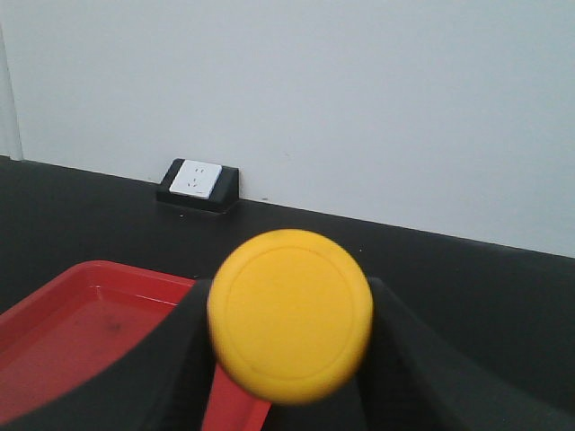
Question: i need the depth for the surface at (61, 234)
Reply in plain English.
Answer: In this image, the depth of the surface at (61, 234) is roughly 76.6 cm.

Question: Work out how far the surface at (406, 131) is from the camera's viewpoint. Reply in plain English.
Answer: Seen from the camera, the surface at (406, 131) lies at a depth of 80.7 cm.

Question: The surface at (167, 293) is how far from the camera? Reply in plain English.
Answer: Judging by eye, the surface at (167, 293) is 59.8 cm from the camera.

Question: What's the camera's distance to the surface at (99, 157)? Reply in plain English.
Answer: From where the picture was taken, the surface at (99, 157) is about 103.9 cm away.

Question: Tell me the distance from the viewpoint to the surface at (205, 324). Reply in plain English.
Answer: Looking through the camera, the surface at (205, 324) is about 9.6 cm away.

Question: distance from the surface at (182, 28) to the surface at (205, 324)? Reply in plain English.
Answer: The estimated distance from the surface at (205, 324) to the surface at (182, 28) is 86.7 cm.

